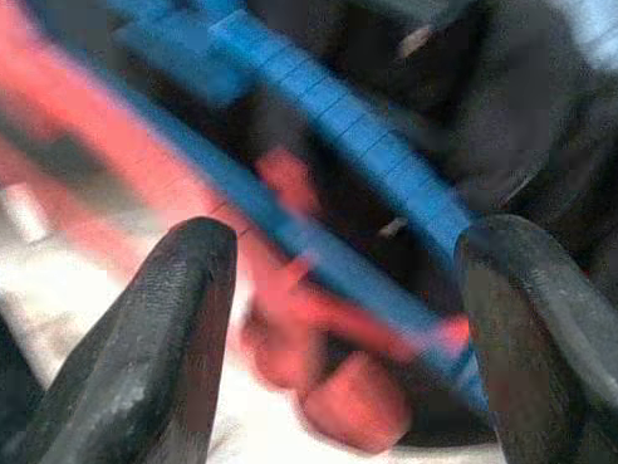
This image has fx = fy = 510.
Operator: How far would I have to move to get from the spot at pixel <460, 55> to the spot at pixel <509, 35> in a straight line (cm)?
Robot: 1.9 centimeters
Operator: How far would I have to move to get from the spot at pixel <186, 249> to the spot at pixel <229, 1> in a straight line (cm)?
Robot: 13.6 centimeters
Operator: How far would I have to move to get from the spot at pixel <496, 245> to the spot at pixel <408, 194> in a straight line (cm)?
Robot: 7.5 centimeters
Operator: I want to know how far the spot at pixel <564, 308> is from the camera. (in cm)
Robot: 6.6 centimeters
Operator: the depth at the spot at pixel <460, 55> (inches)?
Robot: 7.7 inches
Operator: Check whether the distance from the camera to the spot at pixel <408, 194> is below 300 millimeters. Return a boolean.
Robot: True
